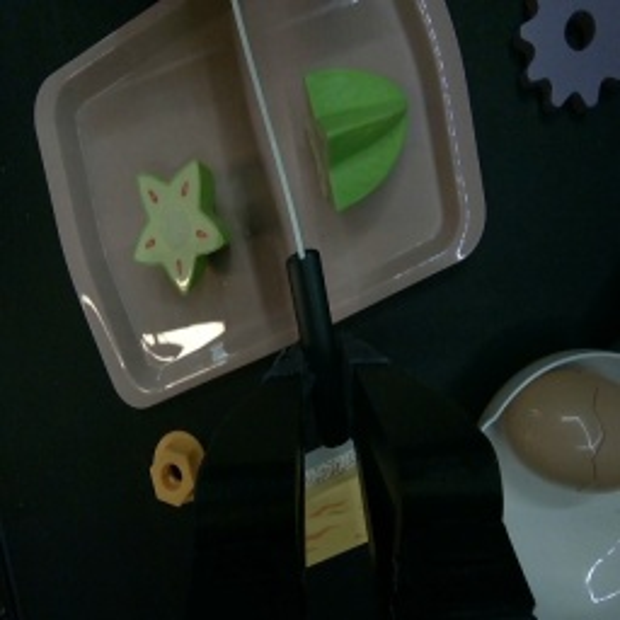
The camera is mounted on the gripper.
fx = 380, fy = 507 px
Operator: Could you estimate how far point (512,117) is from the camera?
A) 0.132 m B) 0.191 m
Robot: B
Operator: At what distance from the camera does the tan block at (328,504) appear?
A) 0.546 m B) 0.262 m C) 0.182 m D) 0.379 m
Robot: C
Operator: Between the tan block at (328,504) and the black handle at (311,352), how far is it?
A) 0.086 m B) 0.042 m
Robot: A
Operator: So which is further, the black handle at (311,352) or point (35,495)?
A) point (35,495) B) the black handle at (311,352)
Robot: A
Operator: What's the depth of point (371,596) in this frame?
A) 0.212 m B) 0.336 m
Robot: A
